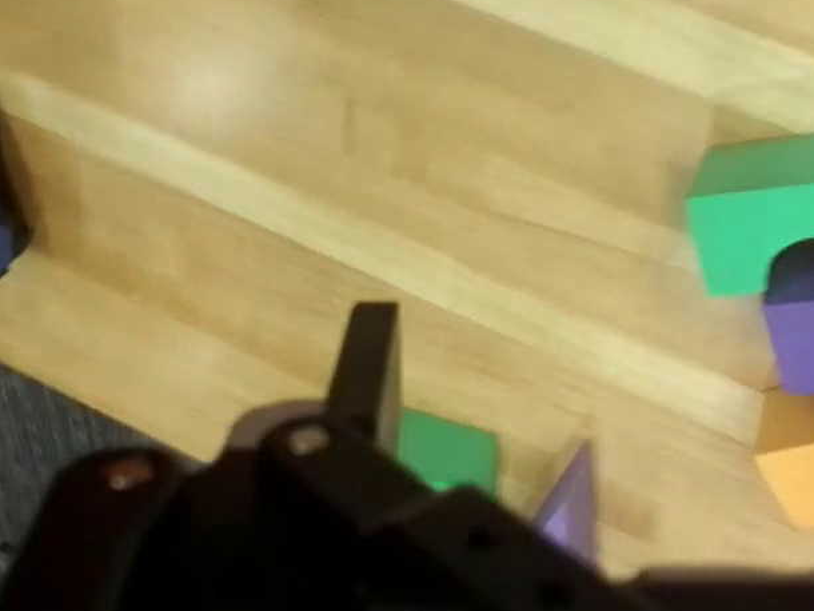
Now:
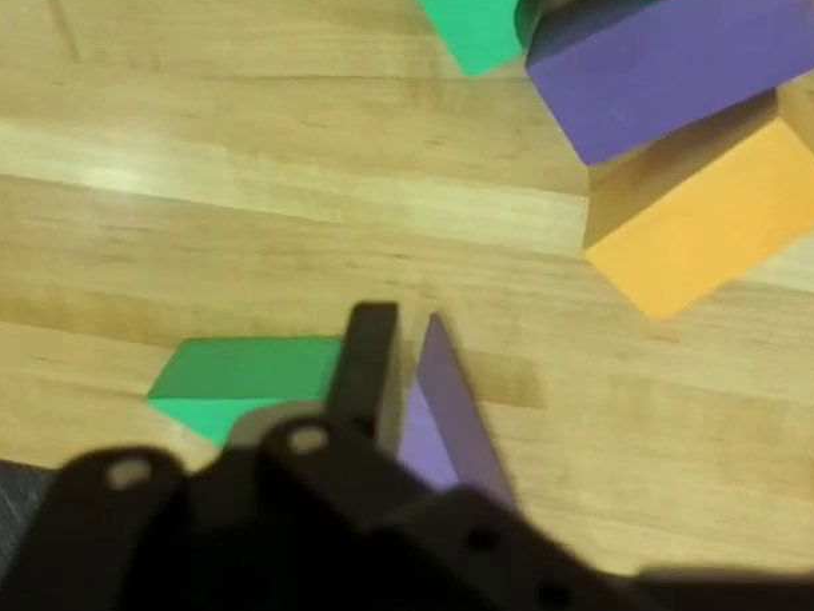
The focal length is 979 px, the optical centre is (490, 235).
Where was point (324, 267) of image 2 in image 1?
[501, 375]
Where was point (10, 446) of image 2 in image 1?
[160, 427]
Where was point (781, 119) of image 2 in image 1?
out of view
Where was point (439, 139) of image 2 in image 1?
[647, 309]
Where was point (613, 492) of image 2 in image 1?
out of view
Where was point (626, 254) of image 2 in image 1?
[796, 467]
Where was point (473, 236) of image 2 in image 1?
[646, 393]
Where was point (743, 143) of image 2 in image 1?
out of view
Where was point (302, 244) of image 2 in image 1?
[490, 353]
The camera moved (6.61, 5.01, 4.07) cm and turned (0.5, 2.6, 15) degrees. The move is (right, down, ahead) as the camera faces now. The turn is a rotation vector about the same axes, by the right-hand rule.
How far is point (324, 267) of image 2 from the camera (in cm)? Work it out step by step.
Match in image 1: (501, 375)
Lens distortion: small
Corrected for the turn = (501, 375) rotated by (-0.5, -2.6, -15) degrees = (494, 382)
Parallax in x = 494 - 324 = 170 px
Pixels from centre = 494 - 490 = 4 px
Depth = (focal length * move right - pixels from centre * move ahead) / parallax = (979 * 6.61 - 4 * 4.07) / 170 = (6471.19 - 16.28) / 170 = 6454.91 / 170 = 38.0 cm
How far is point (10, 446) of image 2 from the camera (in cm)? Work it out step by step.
Match in image 1: (160, 427)
Lens distortion: small
Corrected for the turn = (160, 427) rotated by (-0.5, -2.6, -15) degrees = (173, 525)
Parallax in x = 173 - 10 = 163 px
Pixels from centre = 173 - 490 = -317 px
Depth = (focal length * move right - pixels from centre * move ahead) / parallax = (979 * 6.61 - (-317) * 4.07) / 163 = (6471.19 - (-1290.19)) / 163 = 7761.38 / 163 = 47.6 cm
